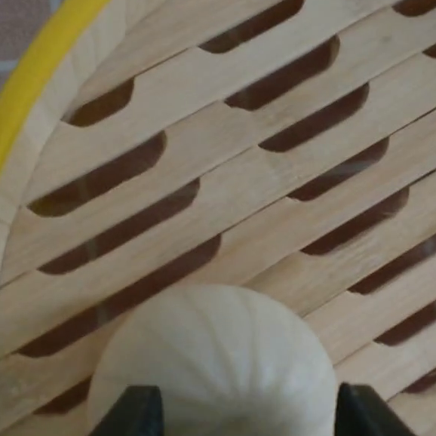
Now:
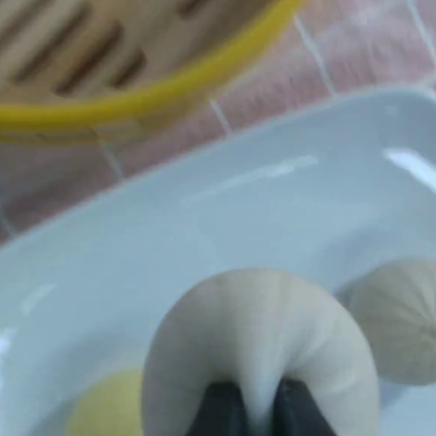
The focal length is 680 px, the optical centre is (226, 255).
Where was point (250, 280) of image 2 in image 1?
moved
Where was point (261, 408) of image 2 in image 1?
on the gripper
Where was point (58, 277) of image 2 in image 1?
out of view
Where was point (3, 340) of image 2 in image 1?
out of view
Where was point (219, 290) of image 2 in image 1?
moved
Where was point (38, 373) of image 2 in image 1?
out of view
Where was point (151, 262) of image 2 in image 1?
out of view
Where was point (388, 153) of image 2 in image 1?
out of view
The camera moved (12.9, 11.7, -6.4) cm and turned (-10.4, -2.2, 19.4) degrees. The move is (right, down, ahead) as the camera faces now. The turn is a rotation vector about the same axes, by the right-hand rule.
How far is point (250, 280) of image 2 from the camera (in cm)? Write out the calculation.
Match in image 1: it moved, so can't triangulate
Depth ≈ 11.1 cm
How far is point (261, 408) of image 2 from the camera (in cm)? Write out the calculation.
Match in image 1: it moves with the camera, so can't triangulate
Depth ≈ 10.2 cm
